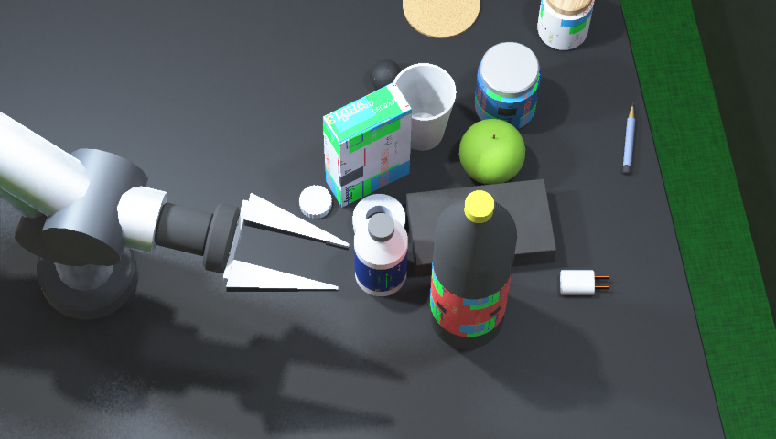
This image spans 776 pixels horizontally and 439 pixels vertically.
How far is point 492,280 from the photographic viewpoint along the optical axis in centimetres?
214.3

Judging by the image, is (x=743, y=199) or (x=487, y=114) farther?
(x=743, y=199)

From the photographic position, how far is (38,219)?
2.14 meters

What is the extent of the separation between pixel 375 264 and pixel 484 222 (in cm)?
23.2

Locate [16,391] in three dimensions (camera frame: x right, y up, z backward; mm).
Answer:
(-428, -198, -2299)

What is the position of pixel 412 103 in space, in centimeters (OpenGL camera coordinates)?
(2.9, 14.0, -242.3)

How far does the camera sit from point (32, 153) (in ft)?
6.74

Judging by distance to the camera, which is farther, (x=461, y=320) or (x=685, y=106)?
(x=685, y=106)

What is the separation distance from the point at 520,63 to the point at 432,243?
23.9 centimetres

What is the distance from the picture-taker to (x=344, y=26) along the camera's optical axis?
2.50 metres

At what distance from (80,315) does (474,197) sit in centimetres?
53.3

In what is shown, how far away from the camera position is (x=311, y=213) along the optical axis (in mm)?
2379

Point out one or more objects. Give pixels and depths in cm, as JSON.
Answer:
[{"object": "cup", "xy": [427, 102], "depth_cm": 242.5}, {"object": "charger", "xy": [579, 282], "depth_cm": 233.8}]

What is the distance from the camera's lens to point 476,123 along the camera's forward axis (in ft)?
7.82

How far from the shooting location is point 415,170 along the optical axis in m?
2.42

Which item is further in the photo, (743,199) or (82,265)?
(743,199)

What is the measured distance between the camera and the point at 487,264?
6.913ft

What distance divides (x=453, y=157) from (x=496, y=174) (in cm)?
8.4
